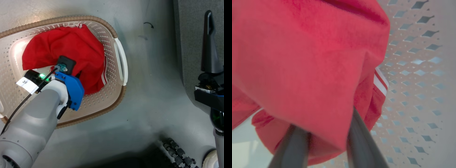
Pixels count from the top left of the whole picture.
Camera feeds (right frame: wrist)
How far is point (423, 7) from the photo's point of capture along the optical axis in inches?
3.30

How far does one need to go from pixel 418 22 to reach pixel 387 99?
88mm

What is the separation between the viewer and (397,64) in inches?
5.07

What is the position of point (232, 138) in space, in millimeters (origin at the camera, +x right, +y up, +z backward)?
(-136, -67, -122)

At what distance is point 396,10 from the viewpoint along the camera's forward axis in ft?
0.31

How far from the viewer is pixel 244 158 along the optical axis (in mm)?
134

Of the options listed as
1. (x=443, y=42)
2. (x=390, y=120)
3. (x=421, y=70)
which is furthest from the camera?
(x=390, y=120)

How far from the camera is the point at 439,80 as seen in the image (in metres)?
0.11

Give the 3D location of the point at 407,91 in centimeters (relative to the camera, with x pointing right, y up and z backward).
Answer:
(6.8, -0.8, -13.2)

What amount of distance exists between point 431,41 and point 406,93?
0.06 meters

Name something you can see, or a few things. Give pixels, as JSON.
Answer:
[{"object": "red clothing", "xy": [298, 58]}]

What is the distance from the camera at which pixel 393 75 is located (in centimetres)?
13.9

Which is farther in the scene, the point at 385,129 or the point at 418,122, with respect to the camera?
the point at 385,129

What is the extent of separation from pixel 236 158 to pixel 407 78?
23.3 cm

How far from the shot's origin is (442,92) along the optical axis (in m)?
0.11

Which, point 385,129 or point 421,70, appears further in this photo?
point 385,129

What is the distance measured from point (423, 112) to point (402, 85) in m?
0.03

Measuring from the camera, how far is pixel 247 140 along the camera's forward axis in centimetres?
13.0
